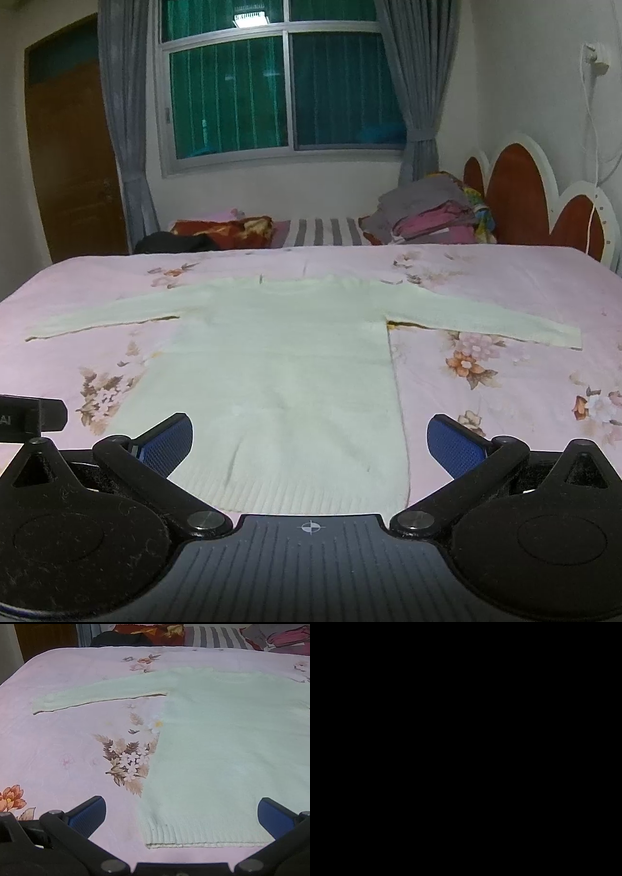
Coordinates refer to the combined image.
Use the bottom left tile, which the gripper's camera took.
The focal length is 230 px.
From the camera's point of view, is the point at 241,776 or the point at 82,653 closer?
the point at 241,776

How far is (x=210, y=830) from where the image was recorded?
0.334m

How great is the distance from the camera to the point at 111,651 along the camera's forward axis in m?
0.831

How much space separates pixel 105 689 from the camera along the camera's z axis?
24.89 inches

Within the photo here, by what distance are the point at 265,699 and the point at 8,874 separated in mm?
622

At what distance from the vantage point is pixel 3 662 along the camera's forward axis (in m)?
2.236

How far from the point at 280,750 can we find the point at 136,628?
1585 millimetres

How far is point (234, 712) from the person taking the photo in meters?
0.527

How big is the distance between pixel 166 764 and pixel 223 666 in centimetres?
44.0

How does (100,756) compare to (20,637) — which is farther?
(20,637)

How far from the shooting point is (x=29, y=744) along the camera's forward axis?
19.52 inches

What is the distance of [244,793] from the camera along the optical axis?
1.224 feet

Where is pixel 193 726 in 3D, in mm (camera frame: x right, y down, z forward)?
(83, -51, 502)

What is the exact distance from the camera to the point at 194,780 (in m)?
0.404

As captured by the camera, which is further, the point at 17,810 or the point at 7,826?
the point at 17,810

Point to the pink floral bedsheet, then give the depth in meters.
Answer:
[41, 750], 0.482 meters

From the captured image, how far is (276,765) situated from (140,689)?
0.400 metres

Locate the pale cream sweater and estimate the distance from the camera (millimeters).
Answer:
(239, 744), 453 millimeters

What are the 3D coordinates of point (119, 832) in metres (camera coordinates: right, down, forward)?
(-0.056, 0.126, 0.346)
